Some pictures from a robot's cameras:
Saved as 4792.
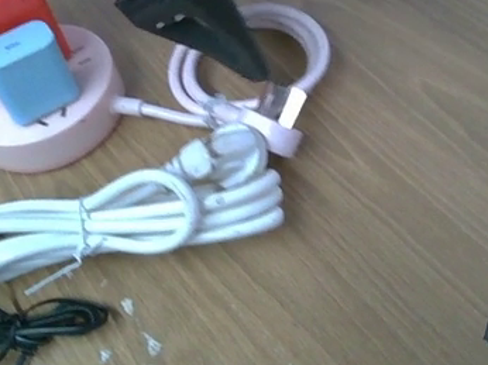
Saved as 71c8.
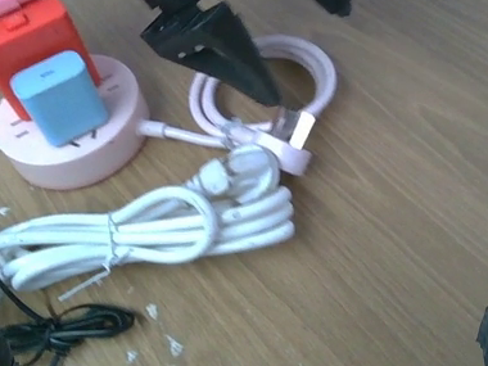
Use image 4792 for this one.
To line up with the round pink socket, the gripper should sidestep left.
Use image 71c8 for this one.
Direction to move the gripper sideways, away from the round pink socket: right.
